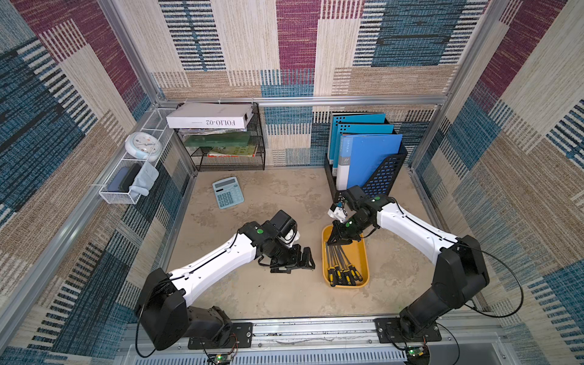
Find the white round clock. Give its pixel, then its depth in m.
(144, 145), 0.763 m
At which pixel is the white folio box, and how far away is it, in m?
(219, 114), 0.839 m
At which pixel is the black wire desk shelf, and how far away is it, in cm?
(222, 137), 102.1 cm
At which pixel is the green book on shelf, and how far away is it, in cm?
(234, 139), 105.6 cm
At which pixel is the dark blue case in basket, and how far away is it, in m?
(124, 176), 0.665 m
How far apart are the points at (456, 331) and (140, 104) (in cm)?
136.0
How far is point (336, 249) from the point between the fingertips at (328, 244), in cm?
13.2
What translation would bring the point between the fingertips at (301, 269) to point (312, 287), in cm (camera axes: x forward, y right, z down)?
8.3, 4.1, 9.5
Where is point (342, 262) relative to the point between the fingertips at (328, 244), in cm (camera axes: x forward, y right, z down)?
8.1, 6.9, 8.9
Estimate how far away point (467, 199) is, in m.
0.894
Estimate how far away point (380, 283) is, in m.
0.857
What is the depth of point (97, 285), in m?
0.664
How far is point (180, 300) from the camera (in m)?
0.401
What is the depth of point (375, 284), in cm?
85.5
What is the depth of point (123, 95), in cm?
77.5
